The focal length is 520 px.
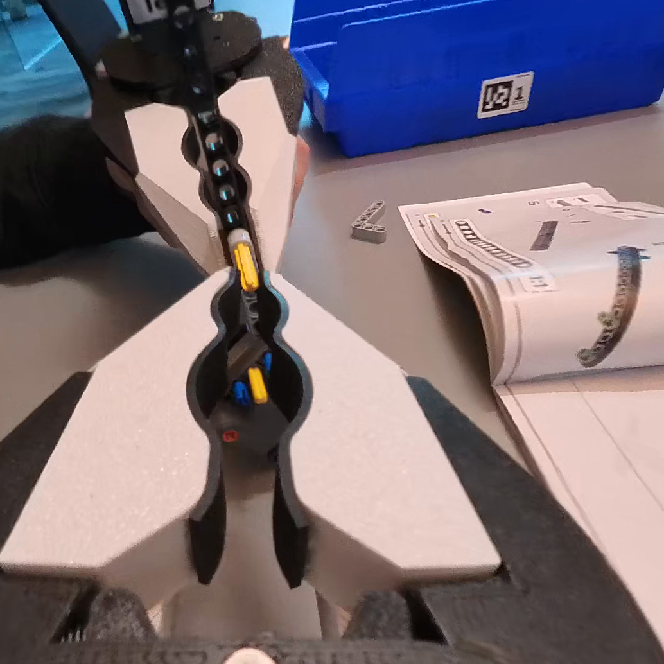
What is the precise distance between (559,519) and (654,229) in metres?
0.25

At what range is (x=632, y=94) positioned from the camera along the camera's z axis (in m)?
0.47

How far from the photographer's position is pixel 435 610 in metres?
0.06

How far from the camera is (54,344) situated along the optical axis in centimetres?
27.4

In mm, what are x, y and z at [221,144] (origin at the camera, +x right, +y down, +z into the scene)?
(-33, -55, 146)

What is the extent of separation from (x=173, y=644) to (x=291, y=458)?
0.03 meters

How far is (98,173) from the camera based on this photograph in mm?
308

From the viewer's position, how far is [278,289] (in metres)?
0.12

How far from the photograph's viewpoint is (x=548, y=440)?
21.6cm

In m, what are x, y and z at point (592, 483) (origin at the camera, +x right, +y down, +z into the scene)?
(0.089, 0.053, 0.202)

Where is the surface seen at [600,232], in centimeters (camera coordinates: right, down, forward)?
(13.0, -5.1, 28.5)

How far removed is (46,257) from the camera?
1.138 feet

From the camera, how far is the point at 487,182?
0.39 meters

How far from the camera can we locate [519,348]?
0.722ft
